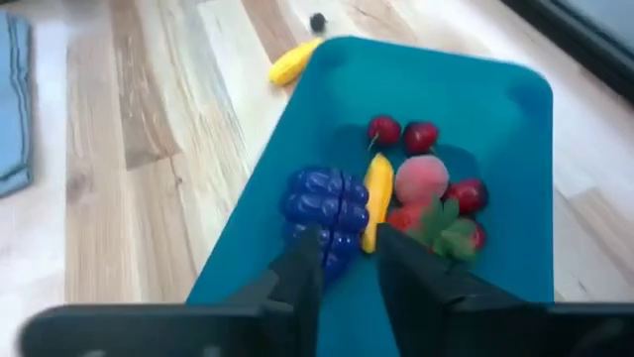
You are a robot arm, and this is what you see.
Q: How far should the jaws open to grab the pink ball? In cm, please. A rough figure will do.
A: I'd estimate 3 cm.
